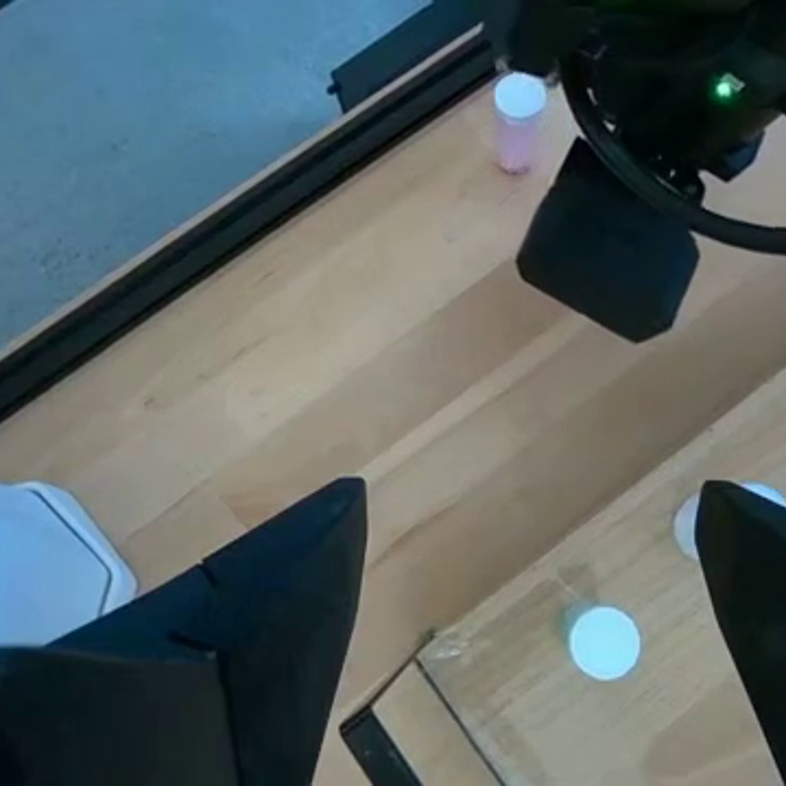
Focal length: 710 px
### my fingertips and the pink bottle at (x=520, y=97): how far apart? I need it in cm. Format: JSON
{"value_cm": 31.5}

### Side offset from my fingertips to the white plant pot at (x=36, y=577)? I need it in cm. Format: JSON Use signs: + is right.
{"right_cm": -19.3}

### Teleop check: in the wrist view, should I jog up or down to line up with the white plant pot at (x=36, y=577), and how far? I need it in cm. Format: JSON Positive means down.
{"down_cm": 11.6}

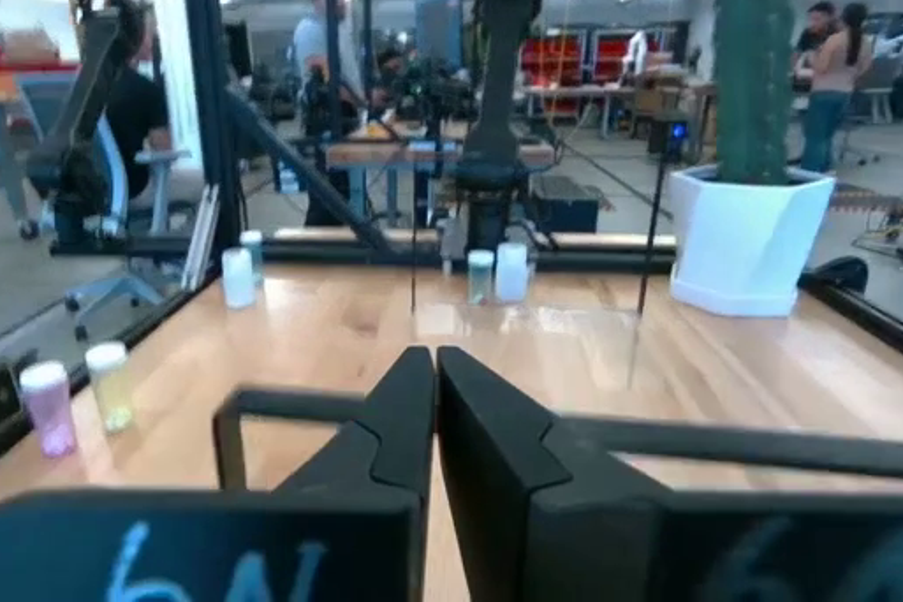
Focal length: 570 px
### my fingertips and the pink bottle at (x=44, y=381): how far apart? I need it in cm. Format: JSON
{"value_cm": 36.2}

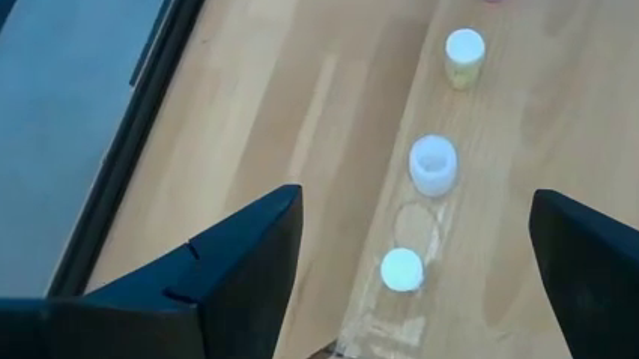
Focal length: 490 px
### my fingertips and the white cap at (x=402, y=266): how far apart? I need it in cm. Format: JSON
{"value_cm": 21.0}

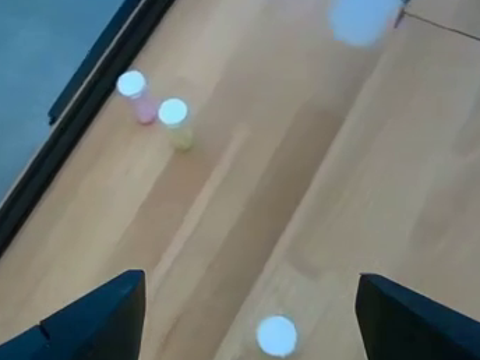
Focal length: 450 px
### my fingertips and the yellowish bottle at (x=172, y=109): how far apart? I need it in cm. Format: JSON
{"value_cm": 33.3}

